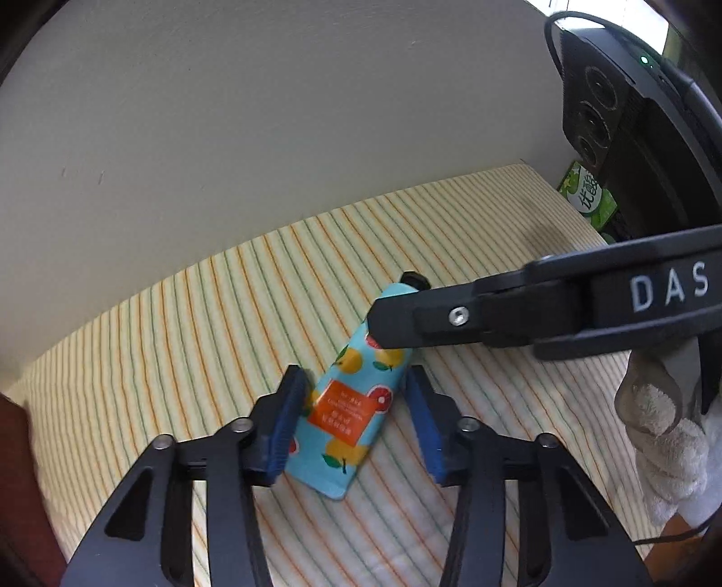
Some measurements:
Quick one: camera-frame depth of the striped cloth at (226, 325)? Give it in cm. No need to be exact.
13
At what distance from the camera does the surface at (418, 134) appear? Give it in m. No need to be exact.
0.16
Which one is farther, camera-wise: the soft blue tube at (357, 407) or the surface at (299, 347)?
surface at (299, 347)
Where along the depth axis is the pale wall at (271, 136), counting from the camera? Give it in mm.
114
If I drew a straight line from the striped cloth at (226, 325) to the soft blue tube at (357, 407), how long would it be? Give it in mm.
77
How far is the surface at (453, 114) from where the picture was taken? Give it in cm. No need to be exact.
15
